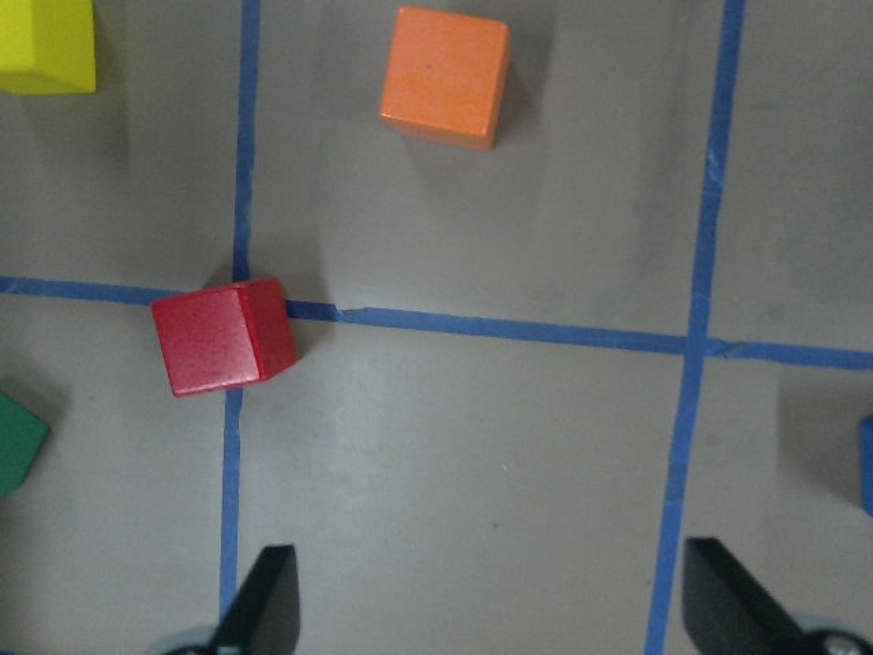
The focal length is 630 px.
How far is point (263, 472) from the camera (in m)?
0.364
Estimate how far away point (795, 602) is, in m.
0.338
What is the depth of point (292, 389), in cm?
35.6
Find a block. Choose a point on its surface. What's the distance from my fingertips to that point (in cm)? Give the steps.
Where the fingertips would meet: at (485, 556), depth ~ 16.0 cm
Block: at (450, 57), depth ~ 27.6 cm
Ahead = object depth - fingertip depth = 27.6 - 16.0 = 11.6 cm
Right of the fingertips ~ -0.7 cm
Down from the fingertips ~ -17.5 cm
Distance = sqrt(ahead**2 + right**2 + down**2) = sqrt(11.6**2 + (-0.7)**2 + (-17.5)**2) = 21.0 cm
